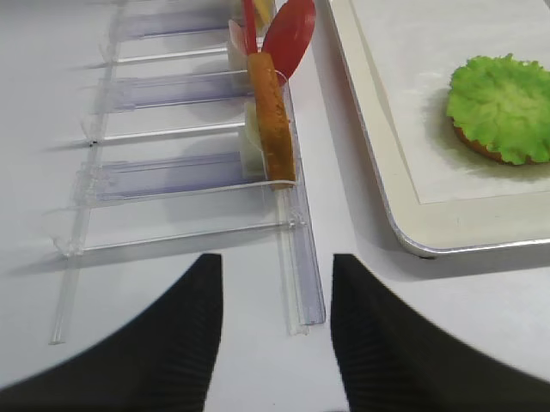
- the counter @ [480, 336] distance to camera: 26.9 cm
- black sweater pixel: not in the image
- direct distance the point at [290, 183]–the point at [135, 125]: 17.4 cm
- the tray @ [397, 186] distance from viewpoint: 33.3 cm
